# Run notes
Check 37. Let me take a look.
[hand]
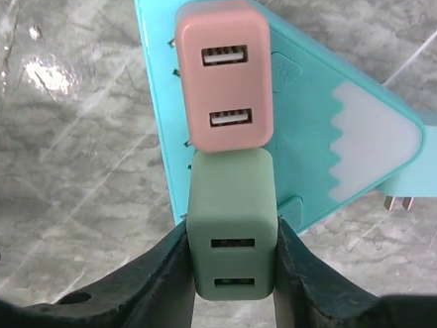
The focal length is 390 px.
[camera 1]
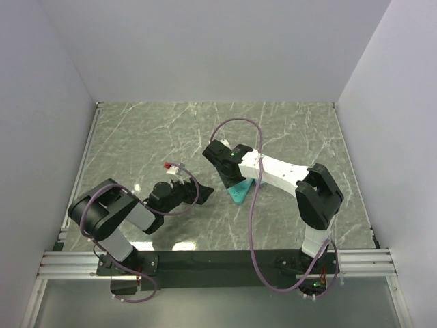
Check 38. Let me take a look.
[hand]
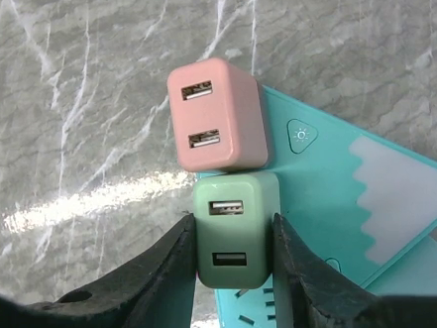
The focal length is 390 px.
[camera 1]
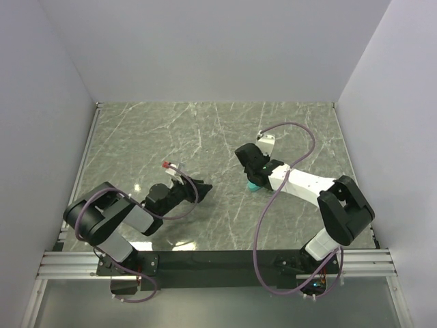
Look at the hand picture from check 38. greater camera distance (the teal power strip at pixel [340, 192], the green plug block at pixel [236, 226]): The teal power strip
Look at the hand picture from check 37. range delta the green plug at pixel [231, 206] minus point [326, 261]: -6 in
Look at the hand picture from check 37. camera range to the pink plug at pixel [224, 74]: 4 in
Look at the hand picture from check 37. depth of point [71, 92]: 7 in
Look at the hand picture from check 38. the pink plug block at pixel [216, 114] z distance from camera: 6 in
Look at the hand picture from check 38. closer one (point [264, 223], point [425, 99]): Point [264, 223]
